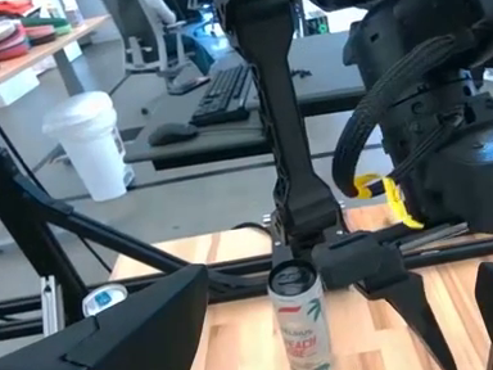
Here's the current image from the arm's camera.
The can at (294, 281) lies ahead of the gripper tips, along the gripper axis, by 283 mm.
The gripper, to aim squarely at the can at (294, 281), must move in the image down.
To bring the tool in line with the can at (294, 281), nudge it left.
